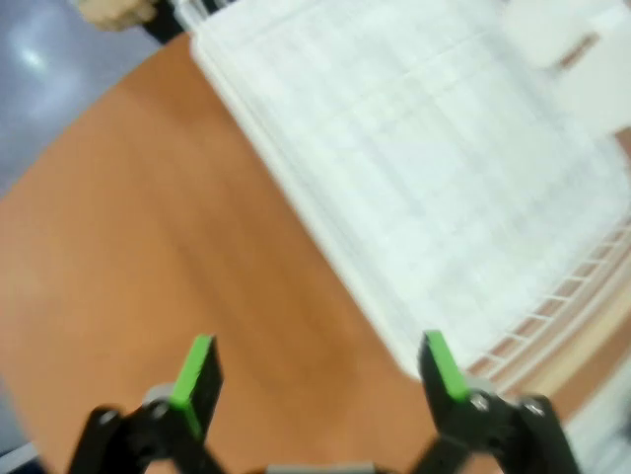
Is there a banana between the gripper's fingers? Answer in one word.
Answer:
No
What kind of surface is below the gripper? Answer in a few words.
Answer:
A brown, wood-look tabletop
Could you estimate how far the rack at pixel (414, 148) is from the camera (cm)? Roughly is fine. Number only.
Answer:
32
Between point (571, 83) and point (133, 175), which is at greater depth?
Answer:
point (133, 175)
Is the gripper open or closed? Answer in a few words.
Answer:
It is open
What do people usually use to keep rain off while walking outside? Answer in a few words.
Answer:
An umbrella or raincoat
